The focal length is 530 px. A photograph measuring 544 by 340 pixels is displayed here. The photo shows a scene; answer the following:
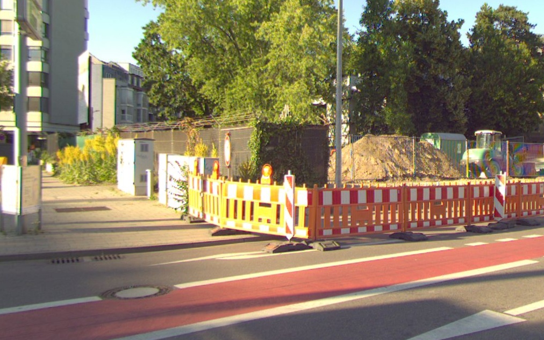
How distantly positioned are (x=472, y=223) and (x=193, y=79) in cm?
4013

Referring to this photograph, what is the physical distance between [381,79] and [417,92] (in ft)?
21.7

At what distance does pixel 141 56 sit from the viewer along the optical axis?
5295cm

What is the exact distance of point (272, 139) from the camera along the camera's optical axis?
16.0 m

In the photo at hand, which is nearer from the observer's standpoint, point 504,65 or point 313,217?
point 313,217

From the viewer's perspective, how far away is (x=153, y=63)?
49368 mm

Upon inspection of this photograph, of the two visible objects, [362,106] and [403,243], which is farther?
[362,106]

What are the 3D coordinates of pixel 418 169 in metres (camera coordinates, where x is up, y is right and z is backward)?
(0.02, 6.69, -23.69)

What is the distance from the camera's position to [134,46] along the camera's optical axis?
173ft

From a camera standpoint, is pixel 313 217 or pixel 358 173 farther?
pixel 358 173

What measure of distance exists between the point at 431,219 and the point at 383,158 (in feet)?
41.6

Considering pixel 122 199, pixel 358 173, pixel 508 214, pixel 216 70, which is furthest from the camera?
pixel 216 70

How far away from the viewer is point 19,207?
1097cm

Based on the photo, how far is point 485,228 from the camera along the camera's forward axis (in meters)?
11.5

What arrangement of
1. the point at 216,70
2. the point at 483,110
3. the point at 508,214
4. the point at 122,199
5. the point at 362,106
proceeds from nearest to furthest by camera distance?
the point at 508,214, the point at 122,199, the point at 216,70, the point at 362,106, the point at 483,110

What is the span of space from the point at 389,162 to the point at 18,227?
53.0 ft

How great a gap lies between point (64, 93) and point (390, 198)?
78393mm

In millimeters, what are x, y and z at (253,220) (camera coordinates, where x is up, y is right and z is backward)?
(-1106, -385, -12446)

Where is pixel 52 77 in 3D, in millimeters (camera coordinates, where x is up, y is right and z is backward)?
(12193, -29315, -78590)

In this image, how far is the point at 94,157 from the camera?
1059 inches

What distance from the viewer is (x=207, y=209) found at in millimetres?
11808

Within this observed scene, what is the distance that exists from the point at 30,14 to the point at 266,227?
18.0 feet

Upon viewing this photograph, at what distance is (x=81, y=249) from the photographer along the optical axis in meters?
9.52
